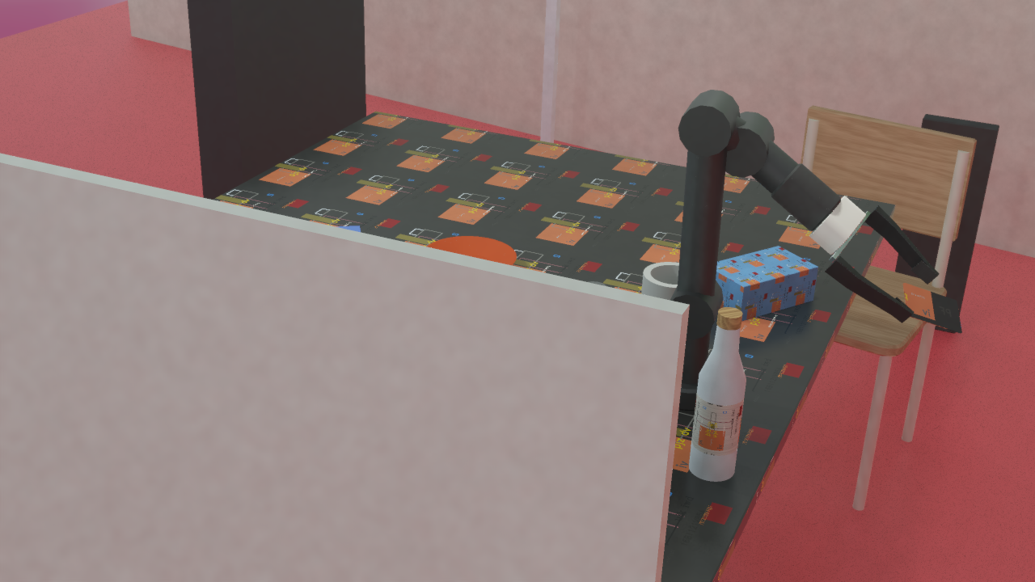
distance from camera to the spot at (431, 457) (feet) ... 3.8
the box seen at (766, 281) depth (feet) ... 6.7
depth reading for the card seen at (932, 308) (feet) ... 5.4
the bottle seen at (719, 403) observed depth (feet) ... 5.2
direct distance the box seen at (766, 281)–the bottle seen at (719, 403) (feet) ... 1.7
